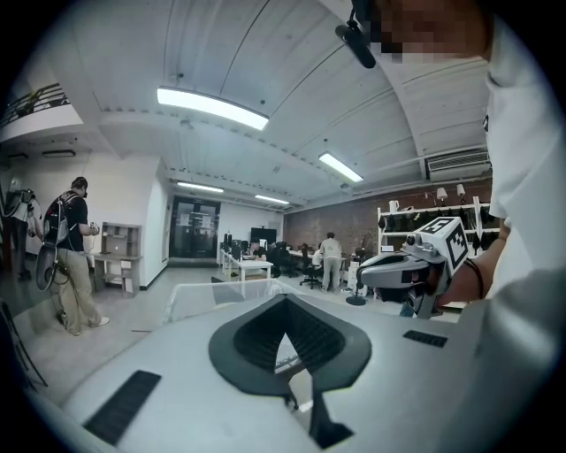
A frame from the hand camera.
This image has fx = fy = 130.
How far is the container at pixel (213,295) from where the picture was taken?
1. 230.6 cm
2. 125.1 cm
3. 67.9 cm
3

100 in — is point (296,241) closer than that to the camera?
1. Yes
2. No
2

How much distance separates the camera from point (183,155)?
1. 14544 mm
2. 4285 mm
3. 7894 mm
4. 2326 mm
4

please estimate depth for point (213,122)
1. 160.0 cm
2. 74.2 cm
1

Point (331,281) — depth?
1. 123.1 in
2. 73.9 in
1

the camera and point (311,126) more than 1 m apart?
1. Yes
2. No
1

